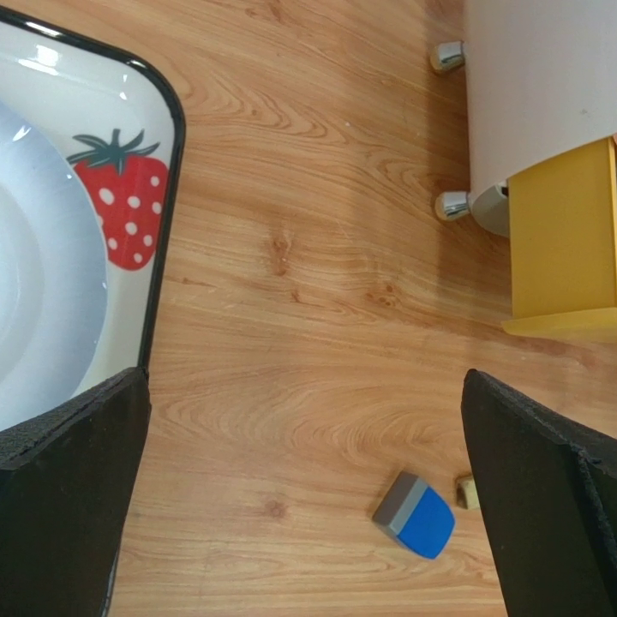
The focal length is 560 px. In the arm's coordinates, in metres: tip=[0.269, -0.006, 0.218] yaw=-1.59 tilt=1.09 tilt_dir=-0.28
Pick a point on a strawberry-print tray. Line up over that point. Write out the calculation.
Strawberry-print tray: at (88, 92)
Spot straight below the gripper: (154, 393)
Gap right in the picture ≈ -0.050 m
Gap up in the picture ≈ 0.177 m
Picture right, in the arm's axes = (cos(yaw), sin(yaw)) = (cos(-1.59), sin(-1.59)) = (-0.019, -1.000)
Picture up, in the arm's axes = (-sin(yaw), cos(yaw)) = (1.000, -0.019)
Move = gap right × picture right + gap up × picture up = -0.050 × (-0.019, -1.000) + 0.177 × (1.000, -0.019) = (0.178, 0.047) m
New position = tip + move = (0.269, -0.006) + (0.178, 0.047) = (0.447, 0.041) m
Length of the move = √(0.178² + 0.047²) = 0.184 m
Lined up before moving (within 0.02 m)? 0.184 ≥ 0.02, so no
